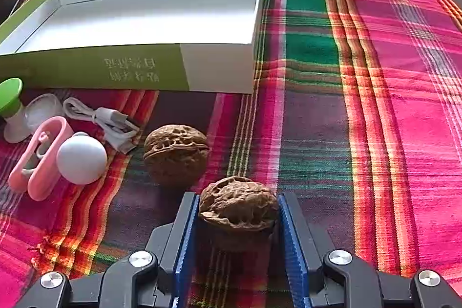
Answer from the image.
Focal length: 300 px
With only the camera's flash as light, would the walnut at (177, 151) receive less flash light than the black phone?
no
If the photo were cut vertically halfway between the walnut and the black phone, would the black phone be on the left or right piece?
left
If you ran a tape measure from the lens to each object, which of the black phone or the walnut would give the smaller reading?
the walnut
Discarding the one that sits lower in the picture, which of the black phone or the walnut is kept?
the black phone
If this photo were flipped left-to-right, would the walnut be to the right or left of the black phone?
left
